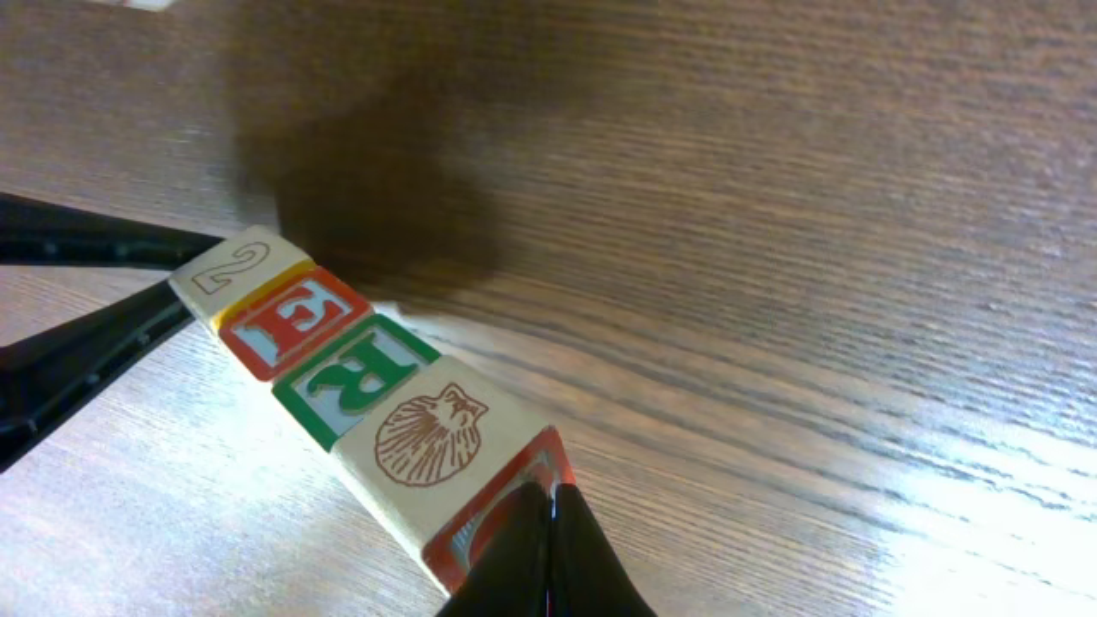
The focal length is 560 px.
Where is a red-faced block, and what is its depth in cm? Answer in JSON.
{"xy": [311, 309], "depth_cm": 13.5}
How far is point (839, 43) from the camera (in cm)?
11.0
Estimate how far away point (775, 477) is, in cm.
14.5
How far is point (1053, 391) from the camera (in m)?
0.12
